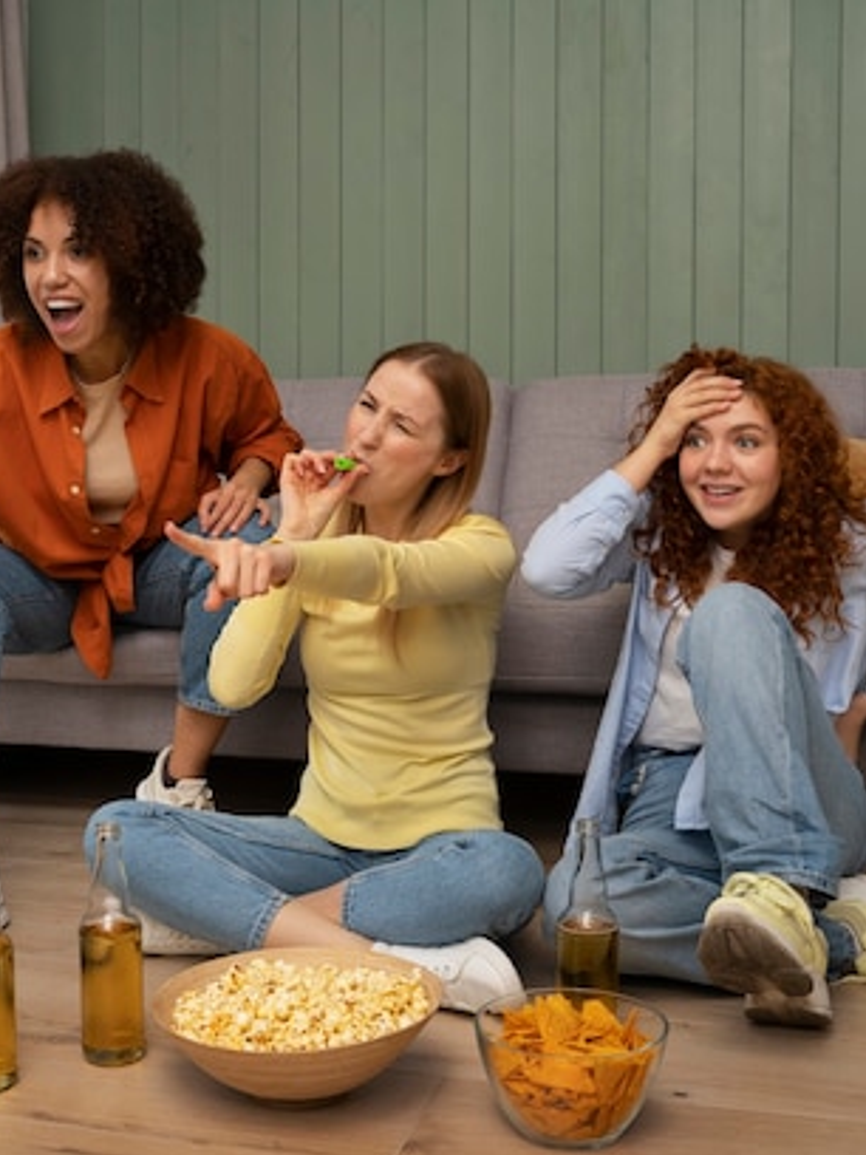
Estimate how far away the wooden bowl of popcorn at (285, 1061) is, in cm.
139.4
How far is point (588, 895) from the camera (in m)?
1.52
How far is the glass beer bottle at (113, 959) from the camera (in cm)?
149.8
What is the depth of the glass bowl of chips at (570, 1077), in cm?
130.8
